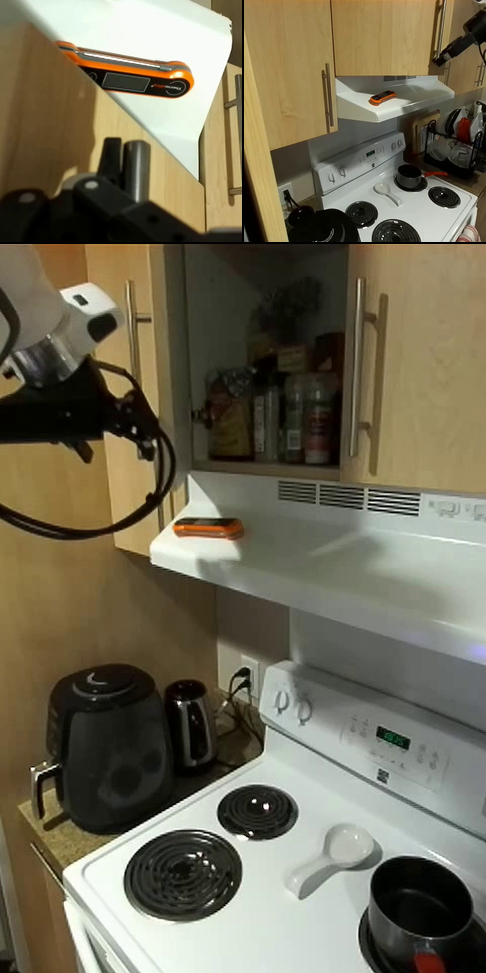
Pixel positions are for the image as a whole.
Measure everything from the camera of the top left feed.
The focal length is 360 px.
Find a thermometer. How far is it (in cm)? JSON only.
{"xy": [133, 74], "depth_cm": 35.7}
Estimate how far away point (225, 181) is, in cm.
49.8
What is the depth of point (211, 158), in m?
0.50
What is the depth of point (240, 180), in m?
0.51
